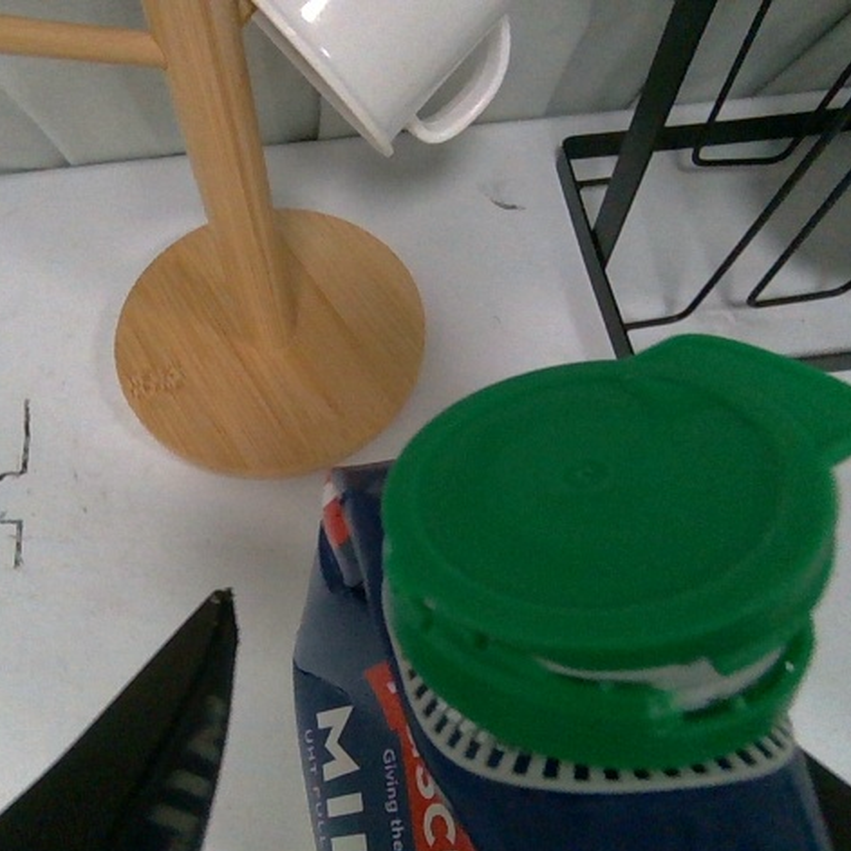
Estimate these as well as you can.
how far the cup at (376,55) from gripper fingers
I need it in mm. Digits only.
141
